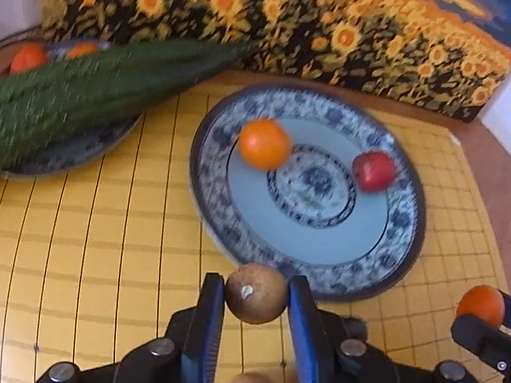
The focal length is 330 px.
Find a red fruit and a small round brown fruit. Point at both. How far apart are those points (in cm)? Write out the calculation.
Red fruit: at (374, 170), depth ≈ 21.9 cm
Small round brown fruit: at (257, 293), depth ≈ 11.2 cm
Offset across the image ≈ 9.9 cm
Depth offset = 21.9 - 11.2 = 10.7 cm
Total distance = sqrt(offset across the image^2 + depth offset^2) = sqrt(9.9^2 + 10.7^2) = 14.6 cm
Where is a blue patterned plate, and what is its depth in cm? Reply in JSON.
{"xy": [395, 240], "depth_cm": 21.9}
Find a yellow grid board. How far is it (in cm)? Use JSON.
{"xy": [77, 290], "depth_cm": 16.5}
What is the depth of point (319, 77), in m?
0.302
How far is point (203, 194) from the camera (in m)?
0.195
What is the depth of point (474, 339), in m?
0.130
